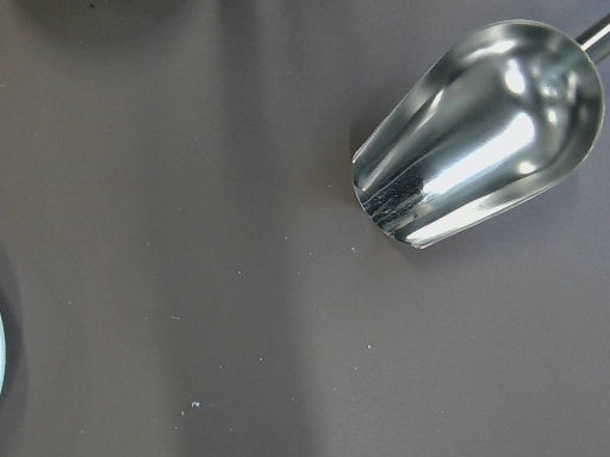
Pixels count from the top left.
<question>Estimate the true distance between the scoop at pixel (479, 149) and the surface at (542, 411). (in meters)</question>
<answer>0.170</answer>
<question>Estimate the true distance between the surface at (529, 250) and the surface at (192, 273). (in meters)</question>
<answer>0.216</answer>
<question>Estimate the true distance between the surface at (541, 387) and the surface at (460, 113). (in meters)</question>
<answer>0.178</answer>
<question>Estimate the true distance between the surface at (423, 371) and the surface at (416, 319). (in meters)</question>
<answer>0.034</answer>
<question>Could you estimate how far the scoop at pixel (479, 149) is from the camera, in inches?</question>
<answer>12.6</answer>
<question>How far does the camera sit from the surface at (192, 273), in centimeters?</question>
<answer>36.2</answer>
